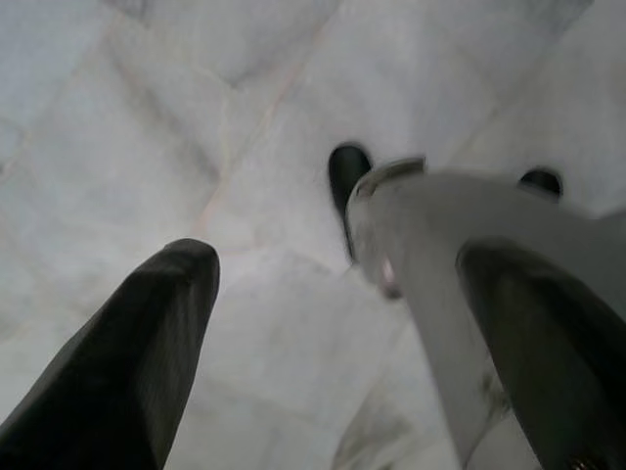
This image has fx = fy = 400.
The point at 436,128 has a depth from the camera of 58.8 cm.
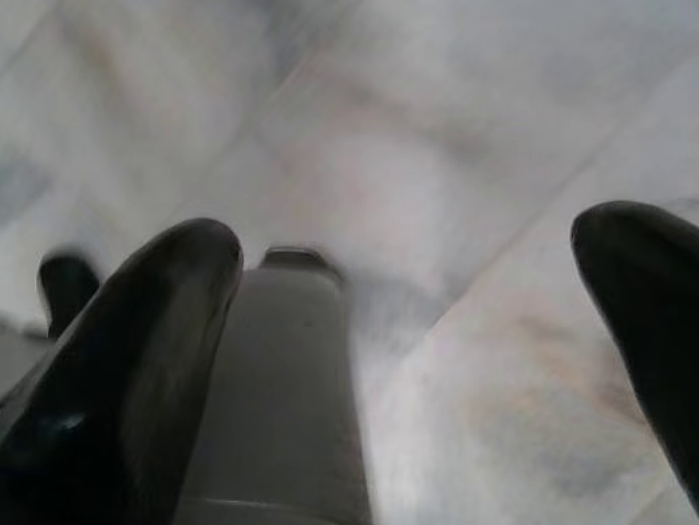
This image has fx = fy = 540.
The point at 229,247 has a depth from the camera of 9.6 cm.
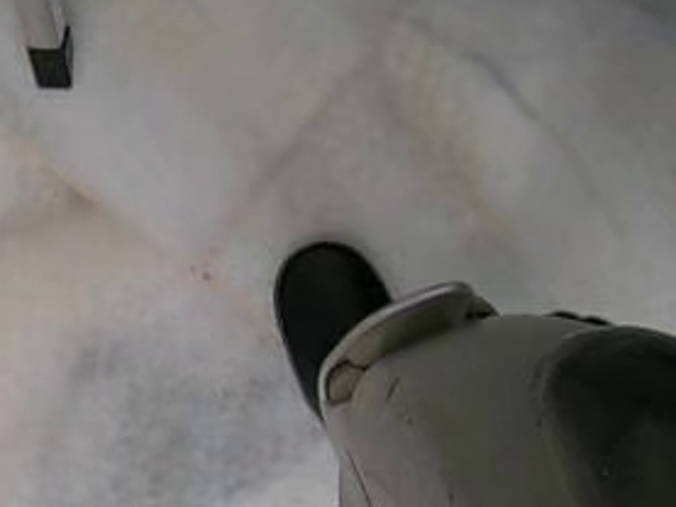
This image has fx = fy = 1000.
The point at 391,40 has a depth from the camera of 61.3 cm.
